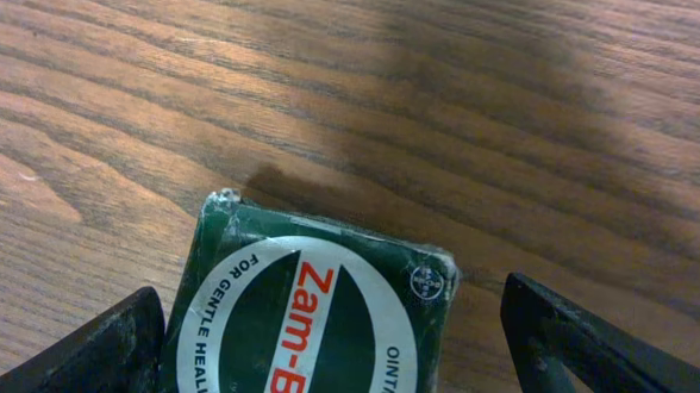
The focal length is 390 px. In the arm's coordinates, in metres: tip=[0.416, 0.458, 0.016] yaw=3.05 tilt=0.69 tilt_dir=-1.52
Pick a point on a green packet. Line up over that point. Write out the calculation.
Green packet: pixel (316, 298)
Going straight down, the gripper lands at: (323, 318)
Gap right in the picture ≈ 0.000 m
Gap up in the picture ≈ 0.005 m
Picture right, in the arm's axes = (cos(yaw), sin(yaw)) = (cos(3.05), sin(3.05)) = (-0.996, 0.091)
Picture up, in the arm's axes = (-sin(yaw), cos(yaw)) = (-0.091, -0.996)
Move = gap right · picture right + gap up · picture up = 0.000 · (-0.996, 0.091) + 0.005 · (-0.091, -0.996) = (0.000, -0.005) m
New position = tip + move = (0.416, 0.458) + (0.000, -0.005) = (0.416, 0.453) m
Length of the move = √(0.000² + (-0.005)²) = 0.005 m
Lined up before the move (within 0.02 m)? 0.005 < 0.02, so yes
